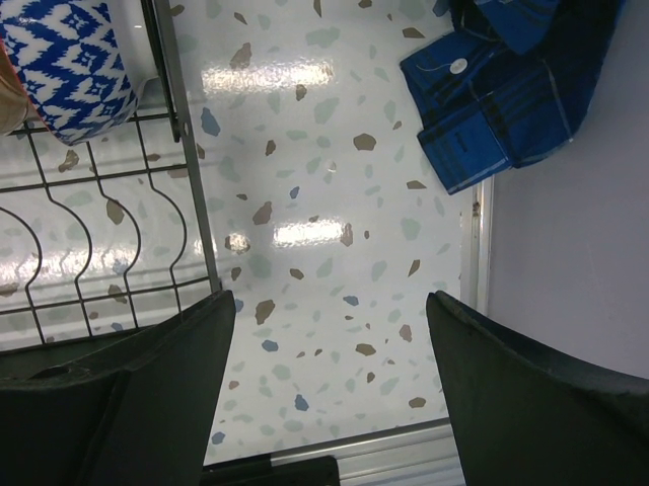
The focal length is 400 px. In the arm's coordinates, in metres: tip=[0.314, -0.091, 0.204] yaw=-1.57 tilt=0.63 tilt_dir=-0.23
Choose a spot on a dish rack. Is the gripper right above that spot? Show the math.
Dish rack: pixel (39, 309)
Spot straight below the gripper: (292, 209)
Error right in the picture ≈ -0.210 m
Error up in the picture ≈ -0.079 m
Picture right, in the arm's axes = (cos(yaw), sin(yaw)) = (cos(-1.57), sin(-1.57)) = (0.001, -1.000)
Picture up, in the arm's axes = (-sin(yaw), cos(yaw)) = (1.000, 0.001)
Move = error right × picture right + error up × picture up = -0.210 × (0.001, -1.000) + (-0.079) × (1.000, 0.001) = (-0.079, 0.210) m
New position = tip + move = (0.314, -0.091) + (-0.079, 0.210) = (0.235, 0.119) m
Length of the move = √((-0.079)² + 0.210²) = 0.224 m
Lined up (within 0.02 m)? 0.224 ≥ 0.02, so no
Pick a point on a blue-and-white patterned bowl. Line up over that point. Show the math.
Blue-and-white patterned bowl: pixel (59, 43)
Spot straight below the gripper: (292, 209)
Error right in the picture ≈ -0.111 m
Error up in the picture ≈ 0.099 m
Picture right, in the arm's axes = (cos(yaw), sin(yaw)) = (cos(-1.57), sin(-1.57)) = (0.001, -1.000)
Picture up, in the arm's axes = (-sin(yaw), cos(yaw)) = (1.000, 0.001)
Move = error right × picture right + error up × picture up = -0.111 × (0.001, -1.000) + 0.099 × (1.000, 0.001) = (0.099, 0.111) m
New position = tip + move = (0.314, -0.091) + (0.099, 0.111) = (0.413, 0.020) m
Length of the move = √(0.099² + 0.111²) = 0.149 m
Lined up already (within 0.02 m)? 0.149 ≥ 0.02, so no
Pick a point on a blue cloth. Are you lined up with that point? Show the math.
Blue cloth: pixel (501, 88)
Spot straight below the gripper: (292, 209)
Error right in the picture ≈ 0.152 m
Error up in the picture ≈ 0.094 m
Picture right, in the arm's axes = (cos(yaw), sin(yaw)) = (cos(-1.57), sin(-1.57)) = (0.001, -1.000)
Picture up, in the arm's axes = (-sin(yaw), cos(yaw)) = (1.000, 0.001)
Move = error right × picture right + error up × picture up = 0.152 × (0.001, -1.000) + 0.094 × (1.000, 0.001) = (0.094, -0.152) m
New position = tip + move = (0.314, -0.091) + (0.094, -0.152) = (0.408, -0.243) m
Length of the move = √(0.094² + (-0.152)²) = 0.179 m
Lined up (within 0.02 m)? 0.179 ≥ 0.02, so no
